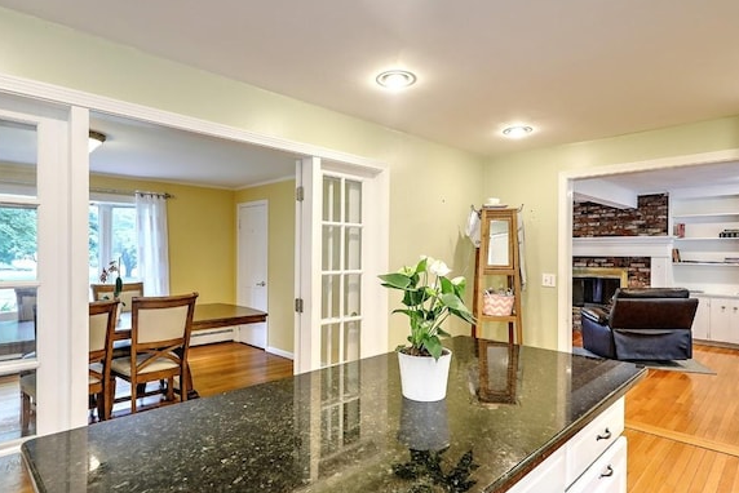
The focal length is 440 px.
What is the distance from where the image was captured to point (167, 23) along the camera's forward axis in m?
1.80

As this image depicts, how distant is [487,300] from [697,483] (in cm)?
168

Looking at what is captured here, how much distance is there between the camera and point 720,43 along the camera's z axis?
1.91 meters

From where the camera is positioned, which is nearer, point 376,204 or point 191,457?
point 191,457

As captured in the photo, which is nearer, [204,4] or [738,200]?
[204,4]

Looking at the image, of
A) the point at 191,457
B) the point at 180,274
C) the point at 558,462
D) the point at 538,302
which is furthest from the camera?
the point at 180,274

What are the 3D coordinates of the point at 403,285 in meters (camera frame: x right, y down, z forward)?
(0.10, 0.12, 1.35)

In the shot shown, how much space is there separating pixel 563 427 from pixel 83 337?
1.90 metres

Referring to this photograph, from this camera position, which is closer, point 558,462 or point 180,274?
point 558,462

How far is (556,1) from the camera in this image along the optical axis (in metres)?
1.61

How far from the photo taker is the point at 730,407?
381 cm

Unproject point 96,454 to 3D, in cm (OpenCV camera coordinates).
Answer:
(-62, 48, 99)

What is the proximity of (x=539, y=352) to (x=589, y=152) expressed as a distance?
211 centimetres

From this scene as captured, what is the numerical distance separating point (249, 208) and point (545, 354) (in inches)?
198

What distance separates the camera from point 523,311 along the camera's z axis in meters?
3.83

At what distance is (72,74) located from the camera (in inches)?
73.2

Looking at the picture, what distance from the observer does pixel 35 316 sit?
184 centimetres

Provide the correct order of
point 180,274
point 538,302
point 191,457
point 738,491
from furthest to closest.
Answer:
point 180,274
point 538,302
point 738,491
point 191,457

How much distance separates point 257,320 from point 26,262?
2.28 meters

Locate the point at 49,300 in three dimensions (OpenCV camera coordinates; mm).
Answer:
(-1356, 228, 1852)

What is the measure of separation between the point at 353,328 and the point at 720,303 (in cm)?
599

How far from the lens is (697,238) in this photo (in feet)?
22.9

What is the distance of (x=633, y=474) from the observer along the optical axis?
268cm
